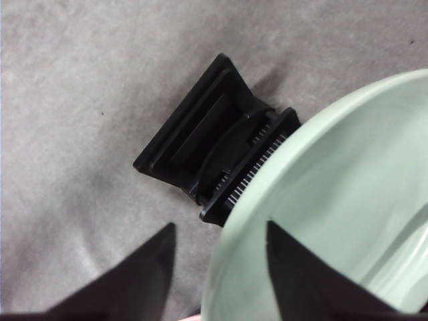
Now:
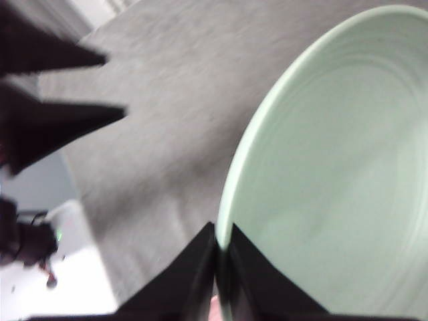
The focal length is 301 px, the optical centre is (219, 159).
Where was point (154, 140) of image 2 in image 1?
[42, 162]
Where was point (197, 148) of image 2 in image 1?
[93, 155]
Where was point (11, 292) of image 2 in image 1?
out of view
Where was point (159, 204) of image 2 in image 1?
[64, 242]
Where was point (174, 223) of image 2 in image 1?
[86, 261]
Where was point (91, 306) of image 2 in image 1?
out of view
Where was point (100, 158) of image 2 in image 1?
out of view
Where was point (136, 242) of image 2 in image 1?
[48, 299]
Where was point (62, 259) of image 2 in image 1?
out of view
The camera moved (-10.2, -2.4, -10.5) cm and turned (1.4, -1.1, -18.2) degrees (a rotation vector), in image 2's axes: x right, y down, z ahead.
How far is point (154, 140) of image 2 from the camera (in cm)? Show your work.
Same point in image 1: (42, 162)
Lens distortion: small
With the camera's turn undone = (42, 162) rotated by (-1.4, 1.1, 18.2) degrees = (57, 115)
Parallax in x = 57 - 154 = -97 px
Pixels from centre = 57 - 219 = -162 px
Depth = (focal length × move right - pixels from centre × move ahead) / parallax = (301 × (-10.2) - (-162) × (-10.5)) / (-97) = (-3070.2 - 1701) / (-97) = -4771.2 / (-97) = 49.2 cm
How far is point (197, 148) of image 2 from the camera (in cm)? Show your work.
Same point in image 1: (93, 155)
Lens distortion: small
With the camera's turn undone = (93, 155) rotated by (-1.4, 1.1, 18.2) degrees = (106, 124)
Parallax in x = 106 - 197 = -91 px
Pixels from centre = 106 - 219 = -113 px
Depth = (focal length × move right - pixels from centre × move ahead) / parallax = (301 × (-10.2) - (-113) × (-10.5)) / (-91) = (-3070.2 - 1186.5) / (-91) = -4256.7 / (-91) = 46.8 cm
